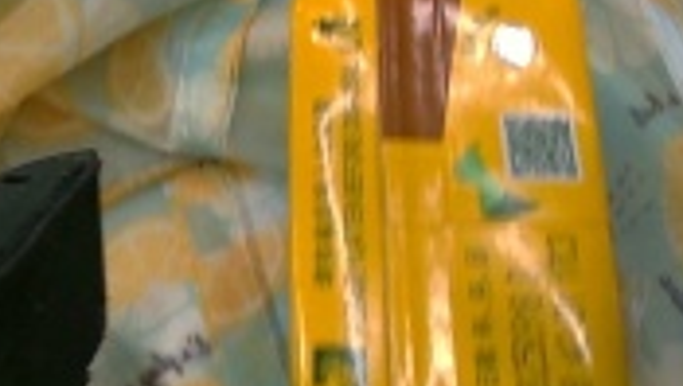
Can you tell if the spot at pixel column 634, row 309 is closer to the camera than the spot at pixel column 583, row 224? (yes/no)

No

Can you tell if the spot at pixel column 501, row 72 is closer to the camera than the spot at pixel column 122, row 360? (yes/no)

Yes

Can you tell if the spot at pixel column 333, row 341 is closer to the camera than the spot at pixel column 37, row 267? (yes/no)

No

Work out how far the spot at pixel column 614, row 142 is from the camera's viewpoint.

193mm

